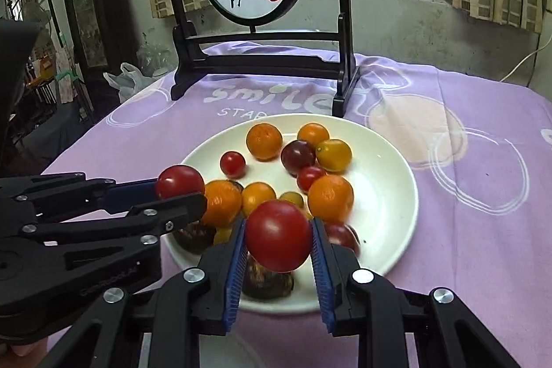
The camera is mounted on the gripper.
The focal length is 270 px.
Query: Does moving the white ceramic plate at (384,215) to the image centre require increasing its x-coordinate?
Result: No
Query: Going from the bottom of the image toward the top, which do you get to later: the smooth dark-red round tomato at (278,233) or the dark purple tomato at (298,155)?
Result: The dark purple tomato
